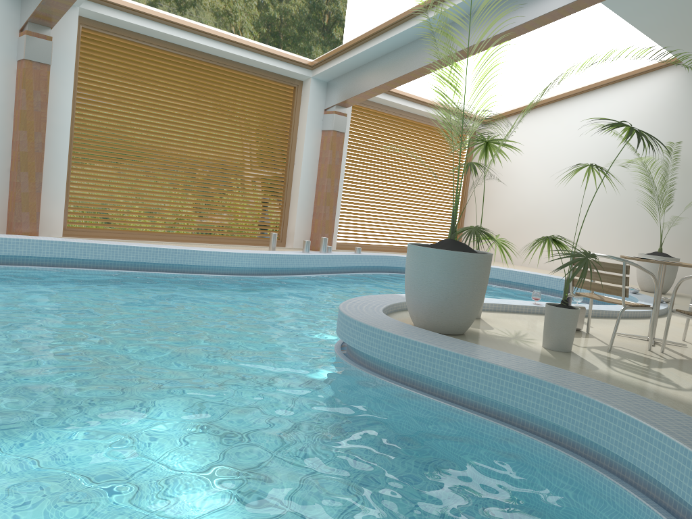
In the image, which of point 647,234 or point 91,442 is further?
point 647,234

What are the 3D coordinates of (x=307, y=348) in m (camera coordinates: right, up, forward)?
(-0.30, -0.69, 4.69)

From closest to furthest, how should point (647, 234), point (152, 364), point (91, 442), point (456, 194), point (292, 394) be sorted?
point (91, 442), point (292, 394), point (152, 364), point (456, 194), point (647, 234)

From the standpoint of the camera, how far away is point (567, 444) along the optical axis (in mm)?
3189

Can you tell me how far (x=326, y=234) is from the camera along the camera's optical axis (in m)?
10.9

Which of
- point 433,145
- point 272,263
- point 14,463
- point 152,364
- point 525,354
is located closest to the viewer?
point 14,463

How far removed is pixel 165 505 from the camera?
7.03 ft

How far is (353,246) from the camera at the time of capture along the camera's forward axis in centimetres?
1218

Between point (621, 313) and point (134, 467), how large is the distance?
375 centimetres

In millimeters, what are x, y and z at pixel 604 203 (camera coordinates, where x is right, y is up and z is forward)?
(5222, 1126, 12108)

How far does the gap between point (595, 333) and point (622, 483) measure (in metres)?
2.82

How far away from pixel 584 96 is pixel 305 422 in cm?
1148

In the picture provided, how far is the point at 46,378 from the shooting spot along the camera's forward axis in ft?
10.9

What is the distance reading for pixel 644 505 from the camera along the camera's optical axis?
260 cm

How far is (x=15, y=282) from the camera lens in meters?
5.99

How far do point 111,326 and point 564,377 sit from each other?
3337 millimetres

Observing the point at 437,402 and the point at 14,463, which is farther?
the point at 437,402

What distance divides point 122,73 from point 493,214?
866 centimetres

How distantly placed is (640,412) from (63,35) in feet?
26.1

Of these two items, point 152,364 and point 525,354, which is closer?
point 152,364

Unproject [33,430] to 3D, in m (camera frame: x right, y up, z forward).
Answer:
(-1.37, -0.75, 2.64)

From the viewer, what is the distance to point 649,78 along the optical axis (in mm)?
11539

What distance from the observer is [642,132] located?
420 centimetres
